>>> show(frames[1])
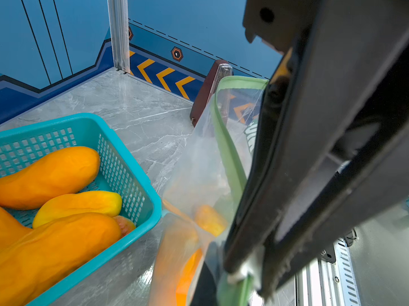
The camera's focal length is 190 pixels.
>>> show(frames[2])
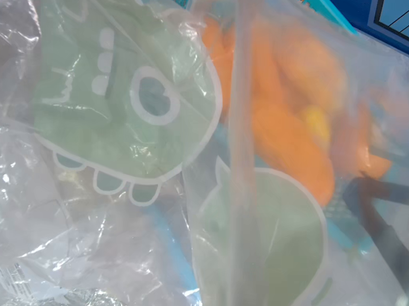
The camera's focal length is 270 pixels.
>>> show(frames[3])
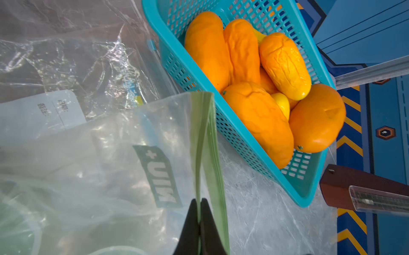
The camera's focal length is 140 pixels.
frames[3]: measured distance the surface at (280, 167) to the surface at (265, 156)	8 cm
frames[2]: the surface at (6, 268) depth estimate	26 cm
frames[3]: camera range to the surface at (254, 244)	31 cm
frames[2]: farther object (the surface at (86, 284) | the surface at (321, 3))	the surface at (321, 3)
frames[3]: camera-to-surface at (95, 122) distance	19 cm
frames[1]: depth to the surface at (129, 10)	64 cm
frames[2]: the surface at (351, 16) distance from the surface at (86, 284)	65 cm
